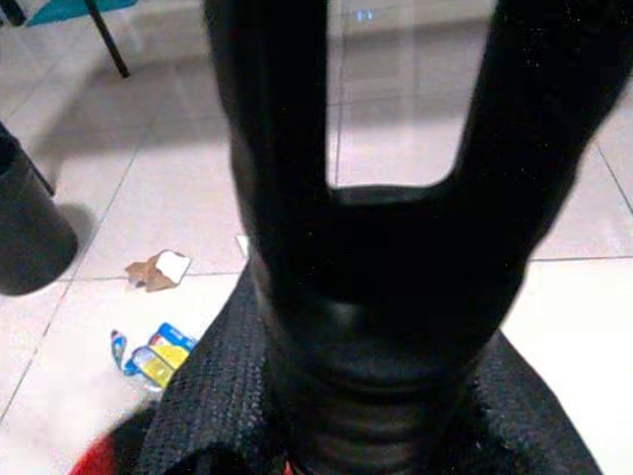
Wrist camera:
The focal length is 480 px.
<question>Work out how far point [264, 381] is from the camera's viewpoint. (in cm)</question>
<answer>6.2</answer>
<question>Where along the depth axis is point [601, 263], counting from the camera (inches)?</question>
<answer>30.8</answer>
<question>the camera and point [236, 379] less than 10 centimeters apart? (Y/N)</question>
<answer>Y</answer>
